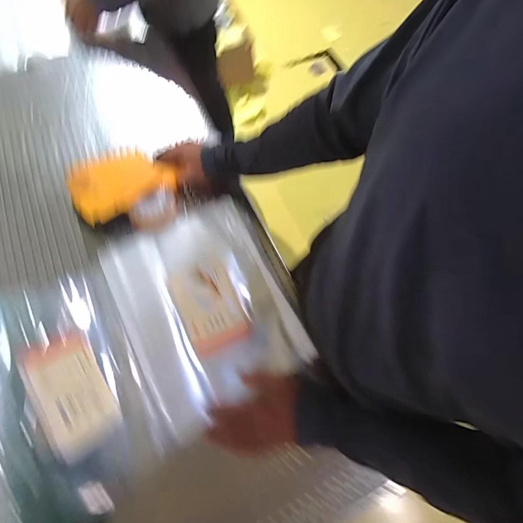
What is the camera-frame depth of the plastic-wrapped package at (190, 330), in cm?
53.6
